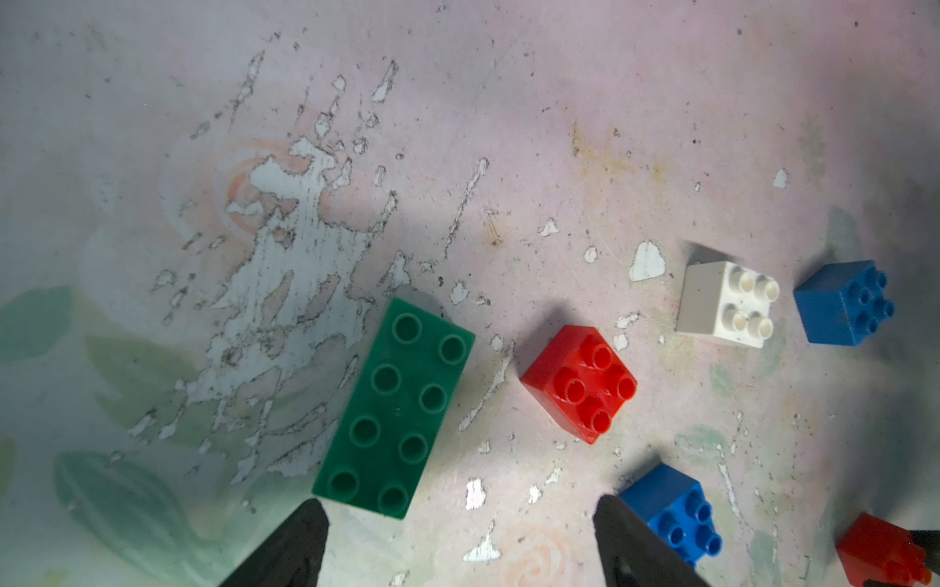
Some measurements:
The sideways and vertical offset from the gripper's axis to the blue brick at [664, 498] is 0.090 m to the right and 0.045 m down.
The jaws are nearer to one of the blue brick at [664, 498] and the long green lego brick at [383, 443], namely the long green lego brick.
